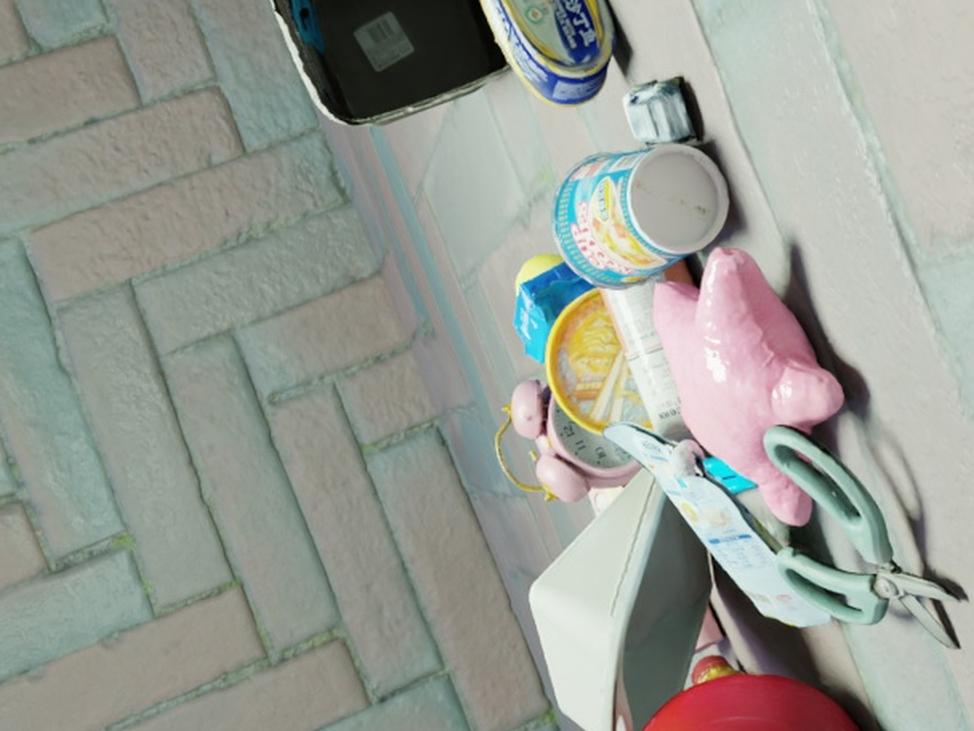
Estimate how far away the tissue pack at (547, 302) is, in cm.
128.6
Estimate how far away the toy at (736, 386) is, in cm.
93.4
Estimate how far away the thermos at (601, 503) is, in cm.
143.4
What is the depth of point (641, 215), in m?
0.928
